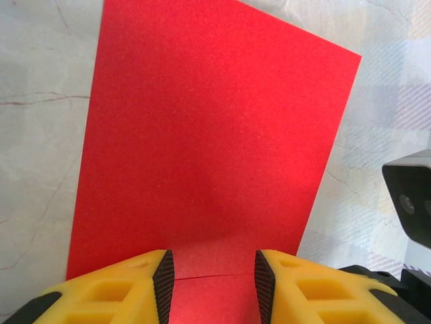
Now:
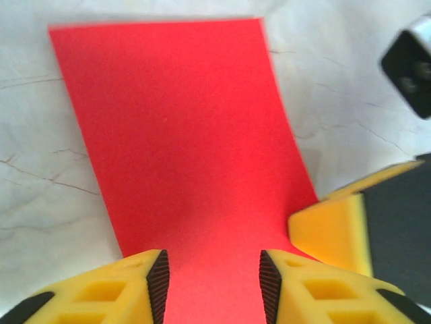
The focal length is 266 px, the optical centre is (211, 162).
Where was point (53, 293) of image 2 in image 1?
on the gripper
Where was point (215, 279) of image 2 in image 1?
out of view
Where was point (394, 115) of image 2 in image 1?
[348, 153]
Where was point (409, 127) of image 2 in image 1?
[357, 165]
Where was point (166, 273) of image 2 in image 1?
on the gripper
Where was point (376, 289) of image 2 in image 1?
on the gripper
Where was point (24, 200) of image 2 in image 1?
out of view
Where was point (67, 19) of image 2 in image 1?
out of view
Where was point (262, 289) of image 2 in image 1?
on the gripper
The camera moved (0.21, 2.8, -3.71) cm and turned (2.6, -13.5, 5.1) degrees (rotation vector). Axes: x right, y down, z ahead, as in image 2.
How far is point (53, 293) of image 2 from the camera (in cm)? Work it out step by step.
Match in image 1: it moves with the camera, so can't triangulate
Estimated depth ~ 6.2 cm
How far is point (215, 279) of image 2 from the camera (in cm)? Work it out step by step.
Match in image 1: out of view, so can't triangulate
Estimated depth ~ 12.1 cm
